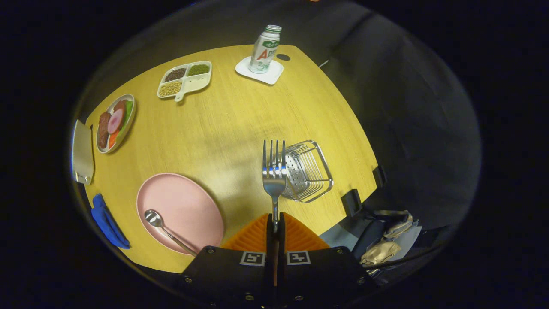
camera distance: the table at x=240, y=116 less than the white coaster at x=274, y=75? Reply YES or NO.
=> YES
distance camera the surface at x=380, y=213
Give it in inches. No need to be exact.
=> roughly 34 in
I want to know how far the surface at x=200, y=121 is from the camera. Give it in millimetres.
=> roughly 278 mm
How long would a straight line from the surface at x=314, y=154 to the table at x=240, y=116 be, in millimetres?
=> roughly 216 mm
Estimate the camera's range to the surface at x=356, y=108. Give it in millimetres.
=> roughly 640 mm
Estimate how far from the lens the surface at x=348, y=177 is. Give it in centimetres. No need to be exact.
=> roughly 36 cm
